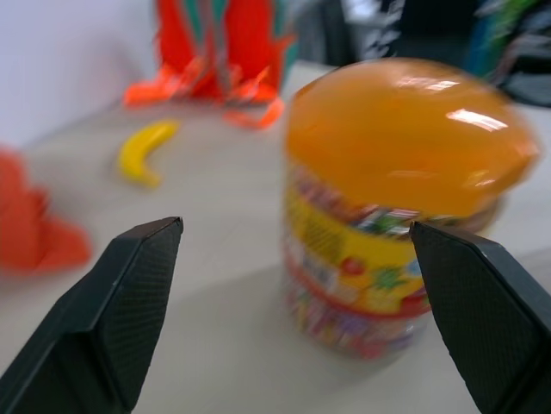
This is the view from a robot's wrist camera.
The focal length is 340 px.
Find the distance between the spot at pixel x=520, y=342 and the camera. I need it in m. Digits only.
0.058
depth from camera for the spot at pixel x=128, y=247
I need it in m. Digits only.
0.072
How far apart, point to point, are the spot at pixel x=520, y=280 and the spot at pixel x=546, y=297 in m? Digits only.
0.005
